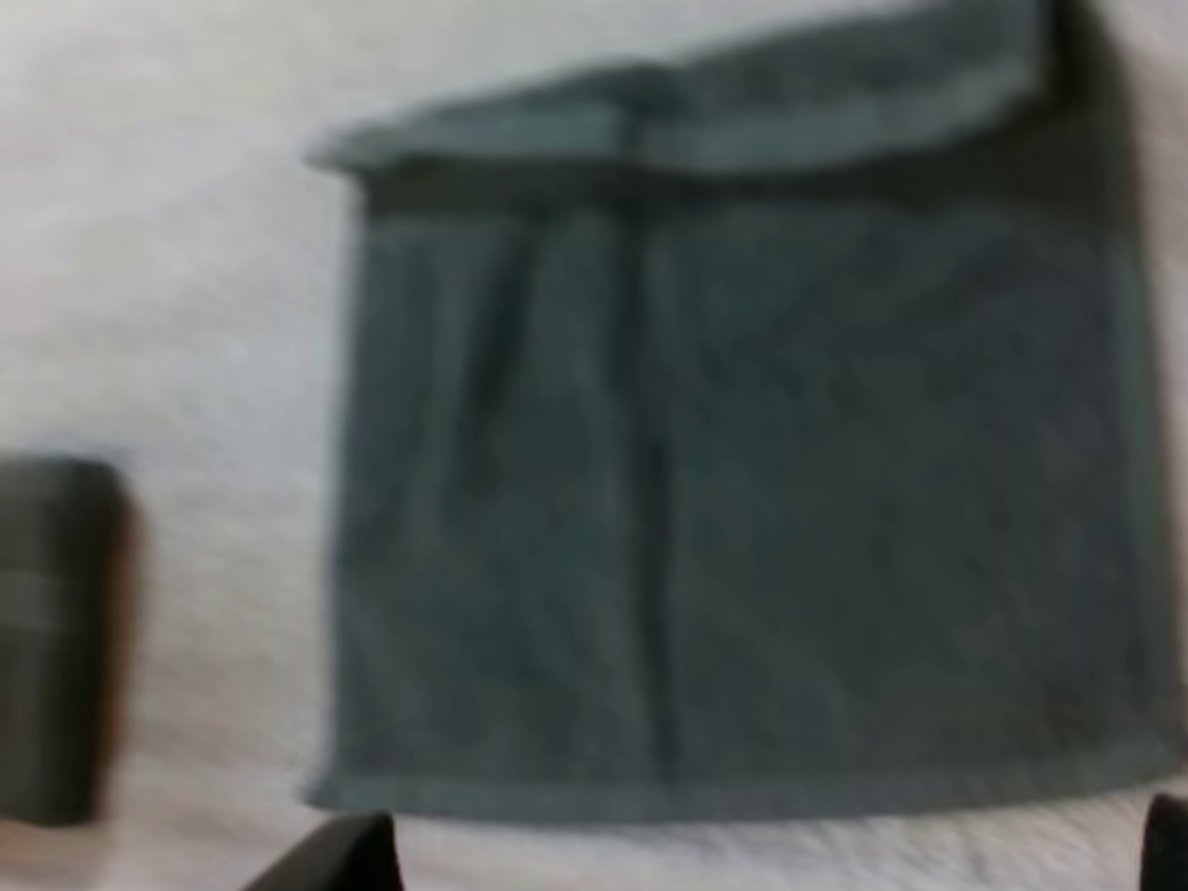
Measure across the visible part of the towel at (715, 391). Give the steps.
Physical span ≈ 22.5 cm
Endpoints: (685, 59), (754, 818)
Span in pixels = √((754 - 685)² + (818 - 59)²) = 762 px
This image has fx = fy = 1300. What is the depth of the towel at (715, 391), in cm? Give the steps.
Depth = focal length × physical span / span in pixels = 1300 × 22.5 / 762 = 38.4 cm
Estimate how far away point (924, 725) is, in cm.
34.2
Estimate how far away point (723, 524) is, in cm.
37.0
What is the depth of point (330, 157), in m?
0.471
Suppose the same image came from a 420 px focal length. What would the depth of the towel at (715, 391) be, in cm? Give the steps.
Depth = focal length × physical span / span in pixels = 420 × 22.5 / 762 = 12.4 cm
